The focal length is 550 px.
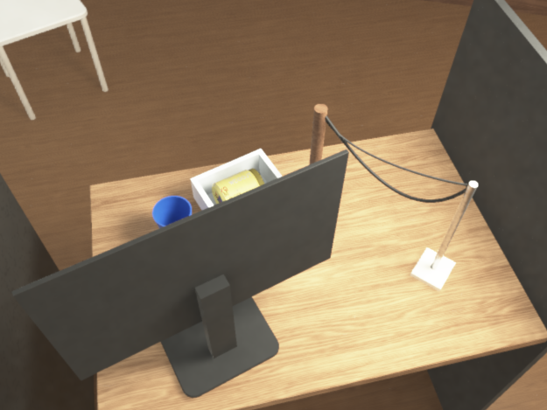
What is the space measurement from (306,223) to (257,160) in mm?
476

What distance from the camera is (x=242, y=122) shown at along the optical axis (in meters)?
2.678

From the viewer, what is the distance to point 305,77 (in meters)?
2.884

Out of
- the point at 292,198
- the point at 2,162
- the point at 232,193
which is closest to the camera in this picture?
the point at 292,198

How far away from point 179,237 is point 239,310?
44.3cm

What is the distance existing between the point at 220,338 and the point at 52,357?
0.659 metres

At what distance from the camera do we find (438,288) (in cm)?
124.2

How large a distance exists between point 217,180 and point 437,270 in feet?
1.890

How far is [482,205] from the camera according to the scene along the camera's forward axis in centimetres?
136.9

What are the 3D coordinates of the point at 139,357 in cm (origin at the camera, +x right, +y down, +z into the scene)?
(-28.2, 32.2, 115.1)

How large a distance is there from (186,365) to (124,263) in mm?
425

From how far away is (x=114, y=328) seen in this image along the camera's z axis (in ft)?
2.968

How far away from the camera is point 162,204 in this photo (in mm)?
1296

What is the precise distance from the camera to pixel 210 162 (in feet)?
8.280

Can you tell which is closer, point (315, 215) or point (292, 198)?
point (292, 198)

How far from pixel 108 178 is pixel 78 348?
5.448 feet

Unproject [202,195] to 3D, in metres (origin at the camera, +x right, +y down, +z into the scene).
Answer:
(-0.171, -0.023, 1.317)

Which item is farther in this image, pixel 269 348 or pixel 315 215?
pixel 269 348

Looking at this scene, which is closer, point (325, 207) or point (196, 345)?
point (325, 207)

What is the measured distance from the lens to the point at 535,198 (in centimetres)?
115.3

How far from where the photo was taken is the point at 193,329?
1180 millimetres

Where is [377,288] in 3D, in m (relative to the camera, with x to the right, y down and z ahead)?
(0.238, 0.192, 1.253)

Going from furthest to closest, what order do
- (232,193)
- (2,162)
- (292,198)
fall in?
1. (2,162)
2. (232,193)
3. (292,198)
